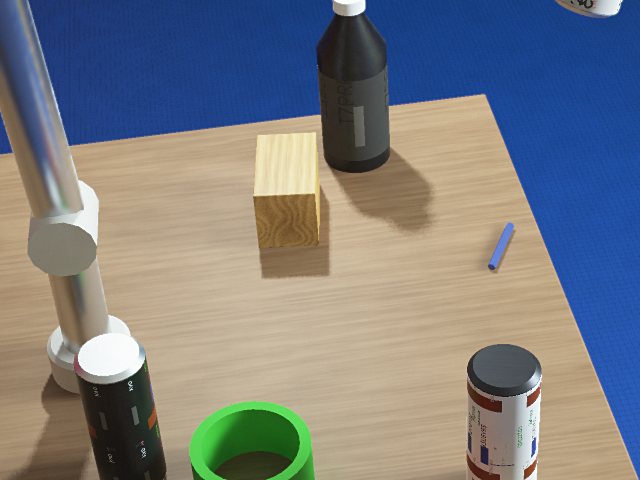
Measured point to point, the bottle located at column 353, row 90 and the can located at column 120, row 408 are 0.45 metres apart.
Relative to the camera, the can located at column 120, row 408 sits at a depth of 1.09 metres.
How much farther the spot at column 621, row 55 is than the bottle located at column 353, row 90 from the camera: 1.34 metres.
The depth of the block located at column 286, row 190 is 1.35 metres.
